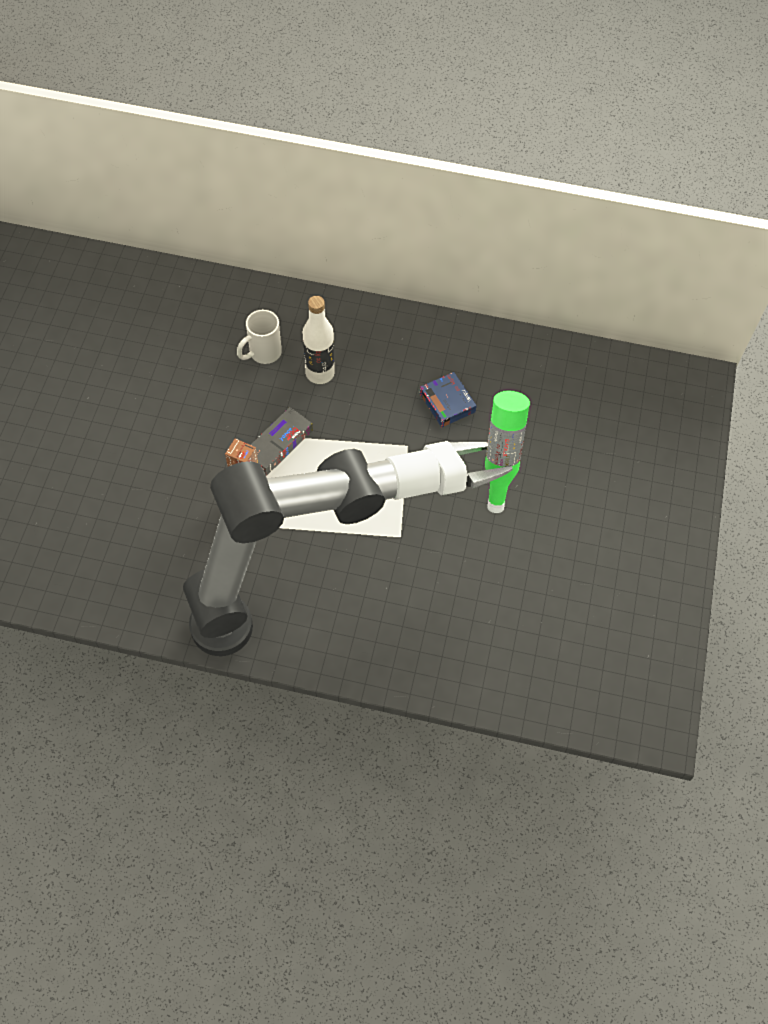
1. Quick one: depth of the box at <281, 439> (metres)? No need to be exact.
2.3
2. Quick one: depth of the mug at <262, 337> (metres)? No need to be exact.
2.3
3. Quick one: depth of the point at <239, 688> (metres)? No need to be exact.
2.8
4. Quick one: depth of the point at <636, 182> (metres)? No need to be exact.
3.5
5. Quick one: depth of the bottle at <318, 343> (metres)? No need to be exact.
2.3
6. Quick one: depth of the point at <326, 953> (metres)? No need to be exact.
2.5
7. Work out how far the point at <727, 1020> is from the camera's viewpoint. (in metres) No need to be exact.
2.4
